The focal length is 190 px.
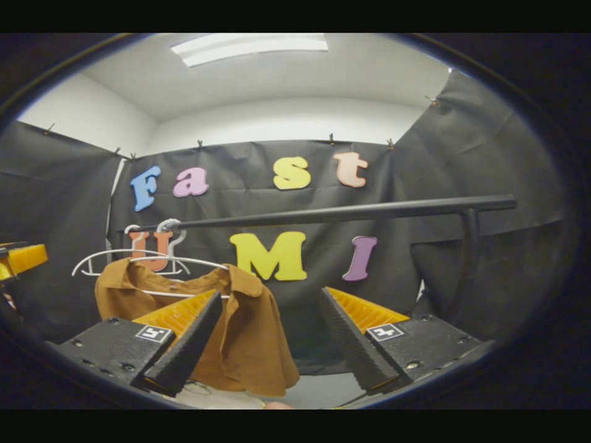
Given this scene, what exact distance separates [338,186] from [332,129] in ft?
2.199

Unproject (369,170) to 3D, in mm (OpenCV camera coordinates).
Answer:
(424, -326, 943)

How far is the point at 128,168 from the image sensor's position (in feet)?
2.324

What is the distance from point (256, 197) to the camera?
2.900ft

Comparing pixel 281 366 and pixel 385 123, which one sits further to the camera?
pixel 385 123

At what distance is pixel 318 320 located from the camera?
0.876 metres

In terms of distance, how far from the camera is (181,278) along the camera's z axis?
0.799 meters

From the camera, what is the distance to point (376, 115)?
1259 millimetres

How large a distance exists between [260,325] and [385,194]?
0.910 m

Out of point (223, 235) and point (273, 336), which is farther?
point (223, 235)

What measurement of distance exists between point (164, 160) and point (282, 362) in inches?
46.85

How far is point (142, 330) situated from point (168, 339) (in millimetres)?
17

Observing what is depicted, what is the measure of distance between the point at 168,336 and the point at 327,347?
1167 mm

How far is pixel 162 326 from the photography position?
0.066 m

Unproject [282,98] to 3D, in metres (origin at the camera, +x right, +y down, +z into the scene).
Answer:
(-0.057, -1.354, 1.380)

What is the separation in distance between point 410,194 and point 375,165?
11.18 inches

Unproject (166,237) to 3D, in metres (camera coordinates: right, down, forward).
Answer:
(-0.654, 0.079, 0.783)

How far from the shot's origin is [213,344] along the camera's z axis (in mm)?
267

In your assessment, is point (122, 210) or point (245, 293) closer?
point (245, 293)

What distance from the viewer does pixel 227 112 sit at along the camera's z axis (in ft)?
4.334

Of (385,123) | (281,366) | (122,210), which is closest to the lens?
(281,366)

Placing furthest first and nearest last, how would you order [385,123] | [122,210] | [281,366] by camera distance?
[385,123] → [122,210] → [281,366]

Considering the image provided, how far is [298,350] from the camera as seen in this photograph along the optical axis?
85.1cm
